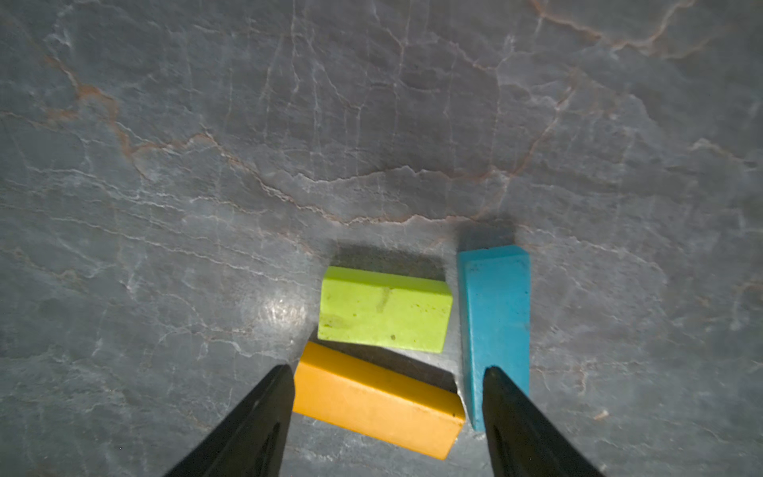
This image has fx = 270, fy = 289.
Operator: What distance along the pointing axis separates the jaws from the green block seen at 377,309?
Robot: 1.3 in
